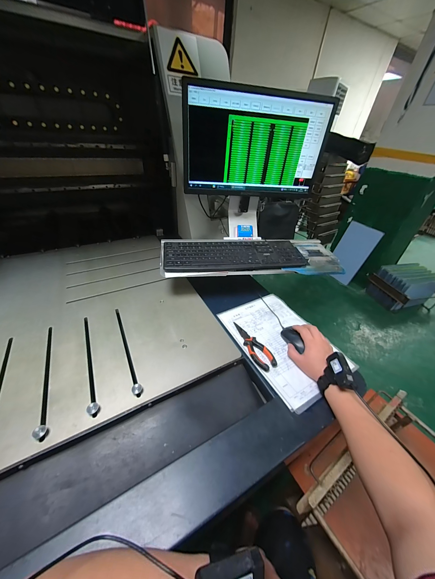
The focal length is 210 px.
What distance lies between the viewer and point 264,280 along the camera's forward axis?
230.2 cm

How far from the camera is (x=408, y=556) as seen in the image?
22.7 cm

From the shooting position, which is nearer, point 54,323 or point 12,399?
point 12,399

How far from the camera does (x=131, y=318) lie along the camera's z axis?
0.573m

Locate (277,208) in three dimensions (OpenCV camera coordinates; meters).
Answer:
(0.688, -0.937, 2.406)

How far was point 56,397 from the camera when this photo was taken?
40.1cm

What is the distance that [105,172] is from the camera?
1.043 metres

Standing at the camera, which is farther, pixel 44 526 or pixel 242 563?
pixel 44 526

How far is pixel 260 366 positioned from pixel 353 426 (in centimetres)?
19.4

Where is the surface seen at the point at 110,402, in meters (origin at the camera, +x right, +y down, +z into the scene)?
(-0.207, 0.218, 0.402)

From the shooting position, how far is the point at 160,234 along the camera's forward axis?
1.030 meters

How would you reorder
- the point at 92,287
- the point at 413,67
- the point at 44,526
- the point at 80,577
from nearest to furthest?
the point at 80,577 < the point at 44,526 < the point at 92,287 < the point at 413,67

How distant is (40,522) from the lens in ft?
0.994

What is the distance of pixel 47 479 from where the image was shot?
1.081ft

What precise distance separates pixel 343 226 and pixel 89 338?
2.643 m

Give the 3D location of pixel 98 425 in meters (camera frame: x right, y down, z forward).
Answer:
(-0.212, 0.243, 0.371)

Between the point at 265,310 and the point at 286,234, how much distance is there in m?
2.071

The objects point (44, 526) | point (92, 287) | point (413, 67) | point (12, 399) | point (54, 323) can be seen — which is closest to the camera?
point (44, 526)

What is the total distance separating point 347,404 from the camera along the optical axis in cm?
37.8

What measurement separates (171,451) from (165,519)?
0.299 ft

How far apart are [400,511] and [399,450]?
0.223ft

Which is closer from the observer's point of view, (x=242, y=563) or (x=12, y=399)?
(x=242, y=563)

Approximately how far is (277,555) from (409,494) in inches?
16.97
